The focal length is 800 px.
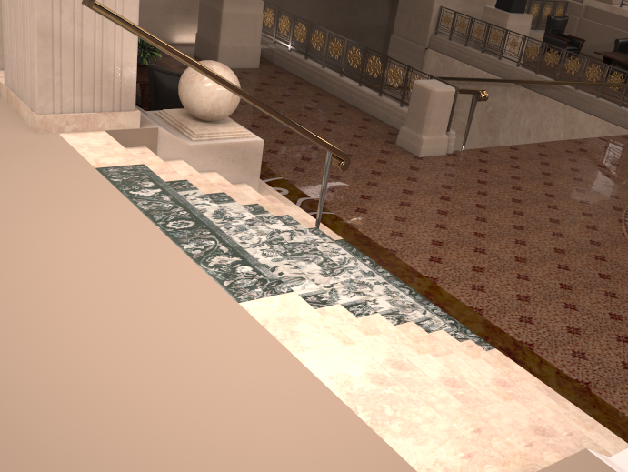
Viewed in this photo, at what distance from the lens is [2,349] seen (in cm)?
331

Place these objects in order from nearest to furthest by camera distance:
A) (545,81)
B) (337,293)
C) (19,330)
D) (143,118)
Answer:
(19,330)
(337,293)
(143,118)
(545,81)

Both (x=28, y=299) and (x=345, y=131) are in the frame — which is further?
(x=345, y=131)

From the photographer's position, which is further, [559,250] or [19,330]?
[559,250]

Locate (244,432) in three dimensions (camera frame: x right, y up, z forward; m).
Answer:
(-0.27, -0.75, 3.04)

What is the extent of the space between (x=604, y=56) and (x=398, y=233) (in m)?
10.6

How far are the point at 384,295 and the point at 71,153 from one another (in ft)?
7.39

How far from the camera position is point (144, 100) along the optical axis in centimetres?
932

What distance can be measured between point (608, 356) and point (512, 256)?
5.34 ft

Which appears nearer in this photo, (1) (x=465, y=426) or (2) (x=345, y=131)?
(1) (x=465, y=426)

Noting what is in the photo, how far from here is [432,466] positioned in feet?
9.86

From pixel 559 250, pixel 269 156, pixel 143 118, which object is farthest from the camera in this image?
pixel 269 156

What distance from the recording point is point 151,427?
2994 millimetres

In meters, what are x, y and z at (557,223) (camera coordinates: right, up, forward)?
(2.54, 0.13, 8.27)

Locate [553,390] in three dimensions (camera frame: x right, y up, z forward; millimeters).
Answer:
(1566, -1007, 5097)

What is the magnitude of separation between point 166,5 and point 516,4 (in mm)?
6526

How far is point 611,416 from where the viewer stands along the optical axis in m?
5.18

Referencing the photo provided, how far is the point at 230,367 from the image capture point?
3415 mm

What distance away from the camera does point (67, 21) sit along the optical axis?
5430 millimetres

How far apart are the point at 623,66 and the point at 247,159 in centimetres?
1222

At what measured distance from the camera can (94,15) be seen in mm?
5515

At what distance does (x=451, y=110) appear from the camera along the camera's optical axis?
976 cm

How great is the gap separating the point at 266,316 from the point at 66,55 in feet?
8.85
